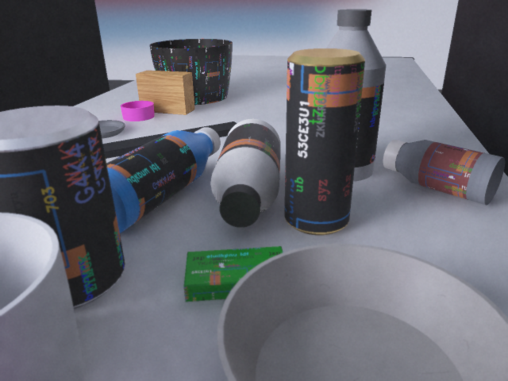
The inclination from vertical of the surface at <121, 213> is 1 degree.
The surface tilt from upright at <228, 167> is 49 degrees.
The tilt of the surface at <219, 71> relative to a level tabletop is 82 degrees.
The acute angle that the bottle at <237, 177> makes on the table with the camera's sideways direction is 86 degrees.
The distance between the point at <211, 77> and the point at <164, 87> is 9 centimeters.
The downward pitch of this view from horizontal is 26 degrees.
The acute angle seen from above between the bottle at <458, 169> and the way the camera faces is 45 degrees.
